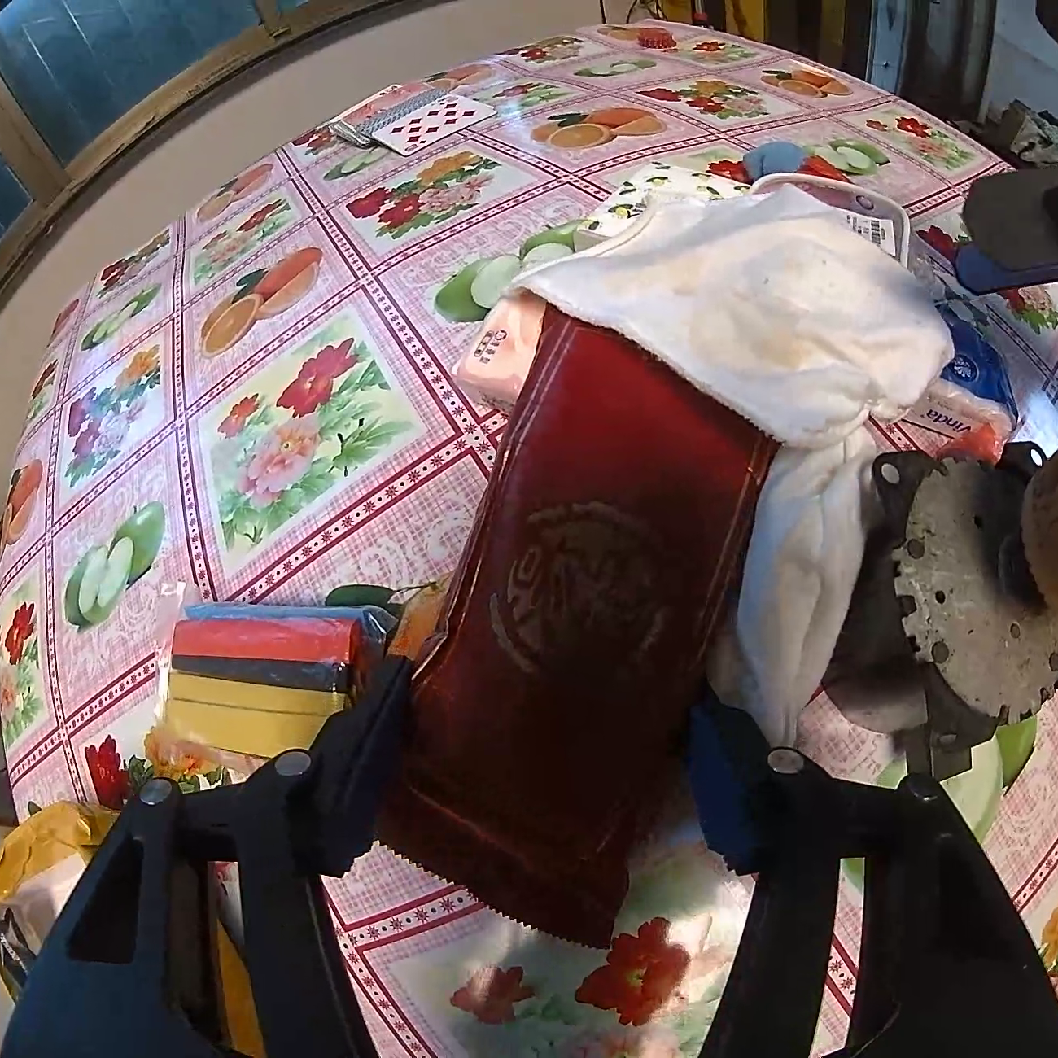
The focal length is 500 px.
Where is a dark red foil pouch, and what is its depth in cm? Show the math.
Location: (560, 677)
Edges: (451, 584), (702, 675)
Apparent span = √((702 - 451)² + (675 - 584)²) = 267 px
Actual span ≈ 5.8 cm
Depth = focal length · actual span / apparent span = 500 · 5.8 / 267 = 10.9 cm
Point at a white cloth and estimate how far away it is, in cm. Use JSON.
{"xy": [772, 306], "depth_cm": 9.5}
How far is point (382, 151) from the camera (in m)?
0.29
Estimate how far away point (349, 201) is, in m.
0.26
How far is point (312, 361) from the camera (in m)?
0.20
